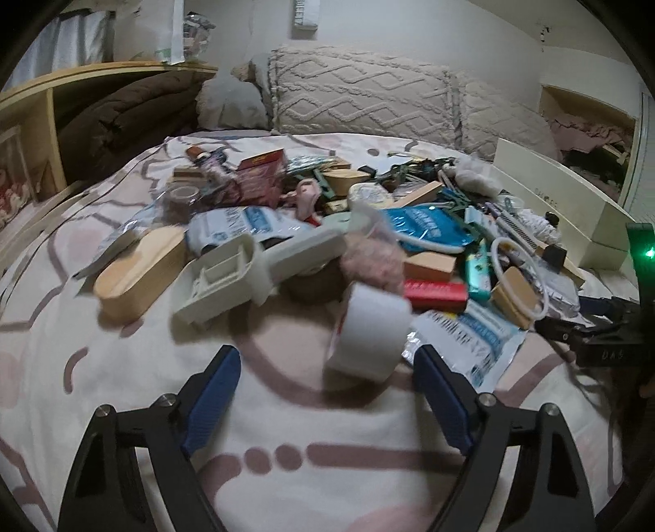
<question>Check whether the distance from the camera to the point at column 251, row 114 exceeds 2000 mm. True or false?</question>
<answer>False</answer>
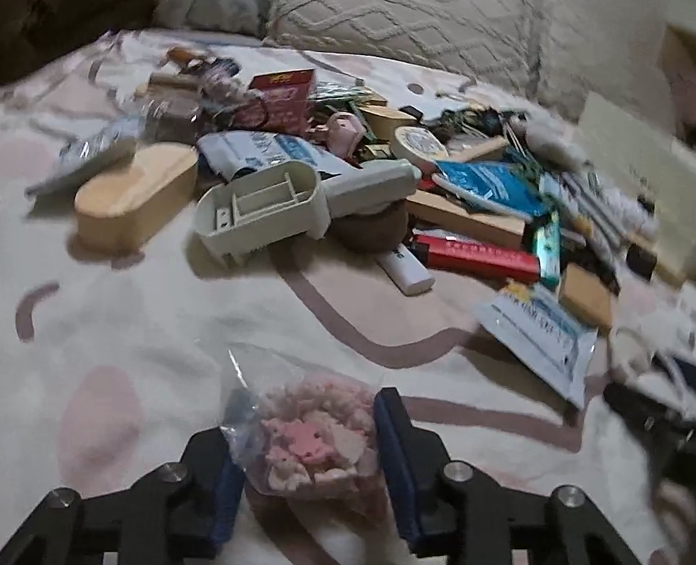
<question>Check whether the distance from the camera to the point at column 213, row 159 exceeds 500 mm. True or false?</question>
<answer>False</answer>
